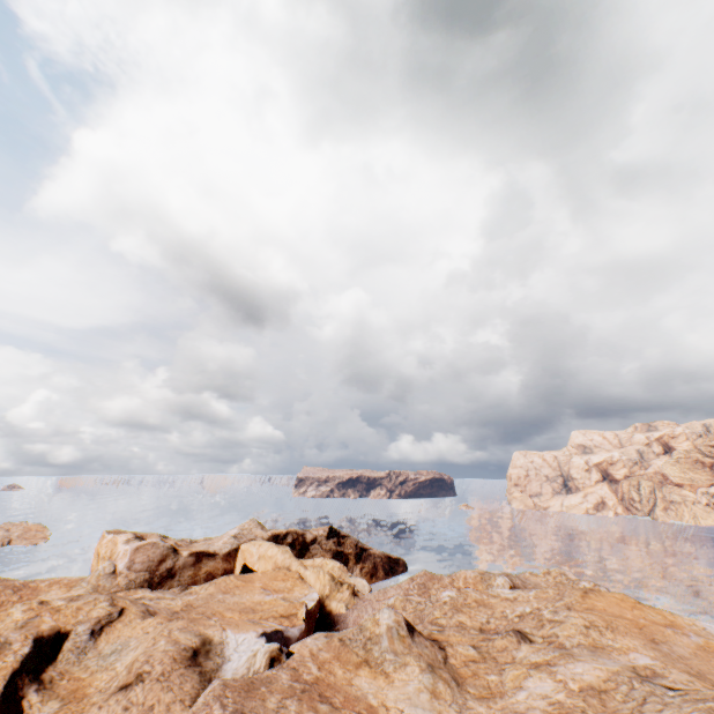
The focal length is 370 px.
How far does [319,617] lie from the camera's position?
42741mm

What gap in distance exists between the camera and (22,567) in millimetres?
71152

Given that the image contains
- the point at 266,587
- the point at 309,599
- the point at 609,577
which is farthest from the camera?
the point at 609,577

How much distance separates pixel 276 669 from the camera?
19513 mm

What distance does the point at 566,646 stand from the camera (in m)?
23.5

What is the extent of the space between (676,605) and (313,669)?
7100cm

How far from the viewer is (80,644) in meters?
24.6

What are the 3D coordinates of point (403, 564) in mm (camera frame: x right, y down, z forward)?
(9483, 43041, 75247)

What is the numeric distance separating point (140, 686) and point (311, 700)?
8.85 meters

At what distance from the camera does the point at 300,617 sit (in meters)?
30.6

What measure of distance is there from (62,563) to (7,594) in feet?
142

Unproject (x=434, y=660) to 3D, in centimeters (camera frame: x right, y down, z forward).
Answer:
(461, 1823, 2190)

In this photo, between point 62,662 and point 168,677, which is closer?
point 168,677

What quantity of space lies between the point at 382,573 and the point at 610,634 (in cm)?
5262

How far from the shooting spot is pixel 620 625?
24.6 m

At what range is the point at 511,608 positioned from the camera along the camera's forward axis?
31.0 m

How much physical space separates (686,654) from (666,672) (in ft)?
15.0

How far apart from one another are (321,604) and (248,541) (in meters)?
18.8

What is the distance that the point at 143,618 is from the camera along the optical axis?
27.8 meters

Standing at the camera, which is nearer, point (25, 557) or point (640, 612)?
point (640, 612)

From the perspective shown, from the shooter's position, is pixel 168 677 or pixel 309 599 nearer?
pixel 168 677

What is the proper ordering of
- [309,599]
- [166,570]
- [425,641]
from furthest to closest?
[166,570] → [309,599] → [425,641]

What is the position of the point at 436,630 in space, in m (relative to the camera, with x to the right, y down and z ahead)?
(6.03, 21.18, 28.21)
